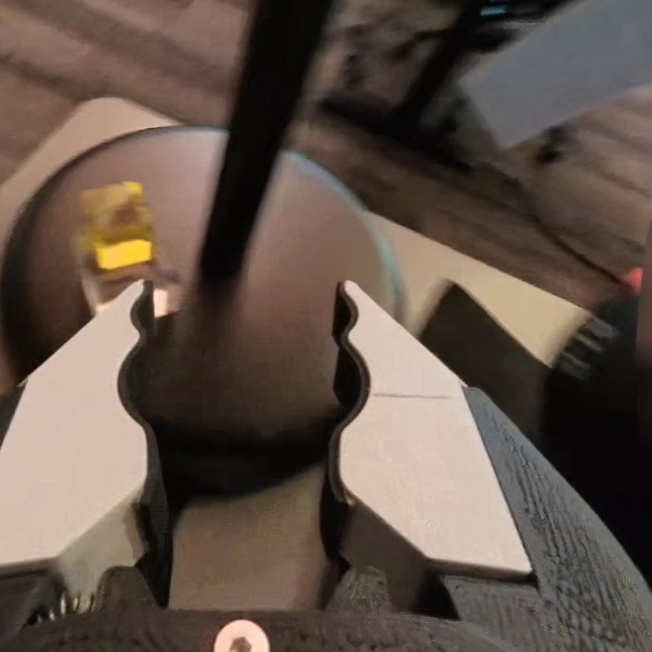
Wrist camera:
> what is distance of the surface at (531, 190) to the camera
roughly 1706 millimeters
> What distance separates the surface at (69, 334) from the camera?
roughly 212 millimeters
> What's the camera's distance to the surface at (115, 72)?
roughly 1305 millimeters
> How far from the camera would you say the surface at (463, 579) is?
roughly 65 millimeters
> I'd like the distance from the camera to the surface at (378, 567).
roughly 71 millimeters
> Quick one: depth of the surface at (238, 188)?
roughly 203 millimeters
